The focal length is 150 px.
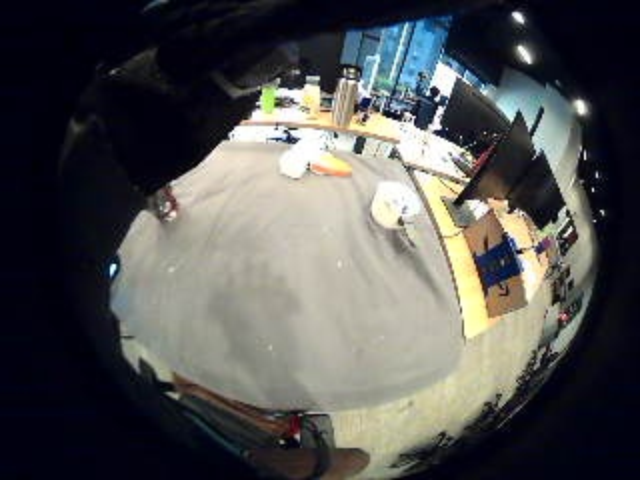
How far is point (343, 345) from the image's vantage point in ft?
0.773

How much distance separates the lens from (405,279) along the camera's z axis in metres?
0.327

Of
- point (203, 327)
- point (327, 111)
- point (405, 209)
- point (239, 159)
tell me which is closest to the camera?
point (203, 327)

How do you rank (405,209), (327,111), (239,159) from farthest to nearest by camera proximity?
(327,111), (239,159), (405,209)

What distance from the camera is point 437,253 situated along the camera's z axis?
15.00 inches

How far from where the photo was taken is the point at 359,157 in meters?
0.606

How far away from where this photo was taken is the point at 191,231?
1.030 ft

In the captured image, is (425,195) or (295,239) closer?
(295,239)

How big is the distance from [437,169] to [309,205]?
838 millimetres

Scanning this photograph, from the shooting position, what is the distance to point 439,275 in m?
0.335

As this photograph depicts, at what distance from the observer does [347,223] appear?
1.312 feet

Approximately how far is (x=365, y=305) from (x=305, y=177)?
1.296 feet

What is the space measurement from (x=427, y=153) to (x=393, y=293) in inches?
39.67

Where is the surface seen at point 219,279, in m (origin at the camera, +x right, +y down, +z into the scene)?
(-0.212, 0.123, 0.265)

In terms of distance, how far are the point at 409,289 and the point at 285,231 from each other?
323 millimetres

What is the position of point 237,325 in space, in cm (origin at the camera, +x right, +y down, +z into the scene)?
(-15.7, 19.4, 22.2)

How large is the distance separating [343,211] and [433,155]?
0.959 metres

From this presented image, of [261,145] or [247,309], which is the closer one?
[247,309]

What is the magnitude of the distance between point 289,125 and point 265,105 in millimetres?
187

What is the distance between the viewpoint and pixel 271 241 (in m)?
0.335

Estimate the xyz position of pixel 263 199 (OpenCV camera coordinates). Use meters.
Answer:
(-0.165, -0.054, 0.406)

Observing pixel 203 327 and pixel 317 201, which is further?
pixel 317 201

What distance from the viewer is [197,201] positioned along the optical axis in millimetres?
372
